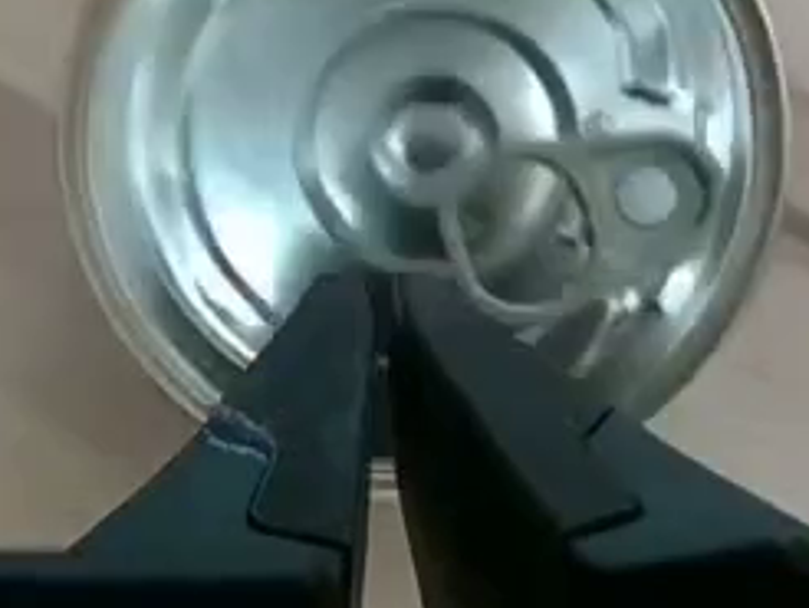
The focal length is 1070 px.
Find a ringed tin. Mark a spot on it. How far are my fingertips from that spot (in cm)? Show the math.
Where the fingertips would meet: pixel (393, 331), depth ≈ 10.9 cm
Ringed tin: pixel (425, 70), depth ≈ 13.9 cm
Ahead = object depth - fingertip depth = 13.9 - 10.9 = 3.0 cm
Right of the fingertips ≈ 0.7 cm
Down from the fingertips ≈ -2.9 cm
Straight-line distance = sqrt(ahead^2 + right^2 + down^2) = sqrt(3.0^2 + 0.7^2 + (-2.9)^2) = 4.2 cm
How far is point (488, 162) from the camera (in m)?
0.138
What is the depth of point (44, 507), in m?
0.174
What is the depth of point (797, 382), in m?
0.165
